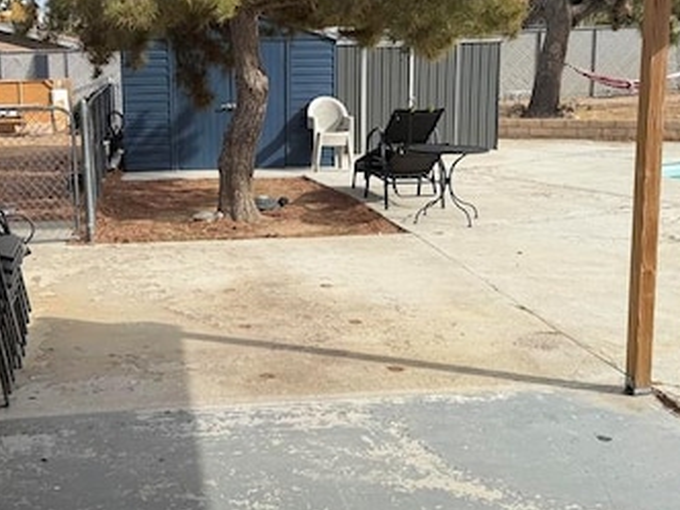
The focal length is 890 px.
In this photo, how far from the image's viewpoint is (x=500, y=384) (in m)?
4.39

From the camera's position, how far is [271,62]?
11678mm

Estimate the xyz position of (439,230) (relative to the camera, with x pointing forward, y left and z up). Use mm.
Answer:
(8106, -886, 228)

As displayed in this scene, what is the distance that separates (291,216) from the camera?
8.97 m

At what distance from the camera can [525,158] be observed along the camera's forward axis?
1320 cm

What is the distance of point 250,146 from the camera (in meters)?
8.58

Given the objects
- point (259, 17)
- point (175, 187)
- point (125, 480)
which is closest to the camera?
point (125, 480)

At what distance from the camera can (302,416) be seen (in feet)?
13.0

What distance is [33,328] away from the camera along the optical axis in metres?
5.12

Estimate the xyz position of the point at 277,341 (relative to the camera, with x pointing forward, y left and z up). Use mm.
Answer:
(4977, 350, -473)

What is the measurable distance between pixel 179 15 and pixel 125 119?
4686 millimetres

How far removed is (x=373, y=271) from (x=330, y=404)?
2584mm

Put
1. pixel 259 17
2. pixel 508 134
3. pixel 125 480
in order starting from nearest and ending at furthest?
pixel 125 480, pixel 259 17, pixel 508 134

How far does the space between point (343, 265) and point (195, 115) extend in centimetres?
555

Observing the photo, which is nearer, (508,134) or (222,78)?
(222,78)

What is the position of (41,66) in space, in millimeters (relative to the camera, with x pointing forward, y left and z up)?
(22801, 7846, 4954)

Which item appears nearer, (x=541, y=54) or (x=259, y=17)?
(x=259, y=17)

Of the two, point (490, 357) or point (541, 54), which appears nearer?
point (490, 357)

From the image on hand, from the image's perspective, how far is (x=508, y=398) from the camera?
421 centimetres

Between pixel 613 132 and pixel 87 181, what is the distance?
10630 mm

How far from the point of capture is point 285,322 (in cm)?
533

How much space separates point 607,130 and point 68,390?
13.0 metres

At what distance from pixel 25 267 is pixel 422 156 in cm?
398
